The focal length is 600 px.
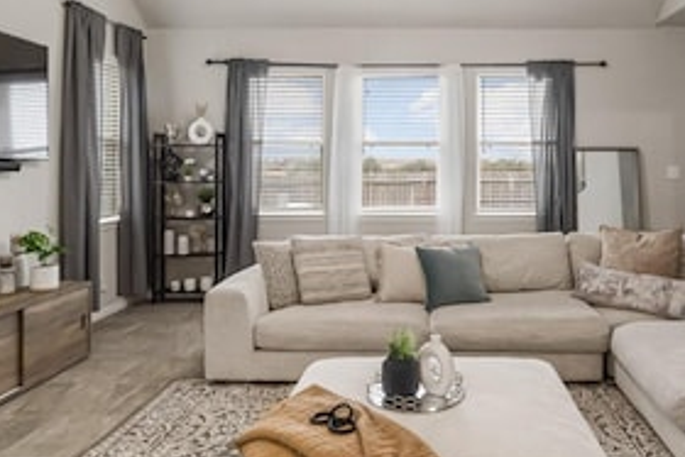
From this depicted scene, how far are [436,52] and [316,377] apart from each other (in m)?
4.17

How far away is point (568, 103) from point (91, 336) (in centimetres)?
441

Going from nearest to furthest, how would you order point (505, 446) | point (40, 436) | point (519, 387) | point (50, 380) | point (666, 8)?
point (505, 446), point (519, 387), point (40, 436), point (50, 380), point (666, 8)

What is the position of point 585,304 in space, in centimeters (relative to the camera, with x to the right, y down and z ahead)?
(153, 47, 358)

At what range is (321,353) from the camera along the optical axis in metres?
3.69

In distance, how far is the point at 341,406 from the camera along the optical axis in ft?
6.79

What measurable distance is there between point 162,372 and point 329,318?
115cm

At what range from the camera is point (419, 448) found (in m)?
1.85

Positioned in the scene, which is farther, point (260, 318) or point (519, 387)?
point (260, 318)

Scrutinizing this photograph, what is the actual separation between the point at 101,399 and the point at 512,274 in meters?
2.48

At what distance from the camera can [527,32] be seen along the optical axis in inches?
225

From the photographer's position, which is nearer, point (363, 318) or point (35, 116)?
point (363, 318)

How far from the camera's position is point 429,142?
6079 mm

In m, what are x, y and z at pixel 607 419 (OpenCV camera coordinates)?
(1.34, 0.95, 2.89)

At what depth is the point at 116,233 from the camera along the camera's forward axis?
235 inches

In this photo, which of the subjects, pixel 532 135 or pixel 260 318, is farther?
pixel 532 135

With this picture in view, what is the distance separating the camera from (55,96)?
4.97 metres

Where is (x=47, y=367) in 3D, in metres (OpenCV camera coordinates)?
(-1.62, 0.78, 4.13)

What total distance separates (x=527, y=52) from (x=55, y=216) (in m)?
4.27

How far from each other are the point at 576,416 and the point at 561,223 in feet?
12.5

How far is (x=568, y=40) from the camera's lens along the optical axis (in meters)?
5.61

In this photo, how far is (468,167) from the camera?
6.02 m

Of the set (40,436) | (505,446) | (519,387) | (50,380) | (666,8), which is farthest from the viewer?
(666,8)
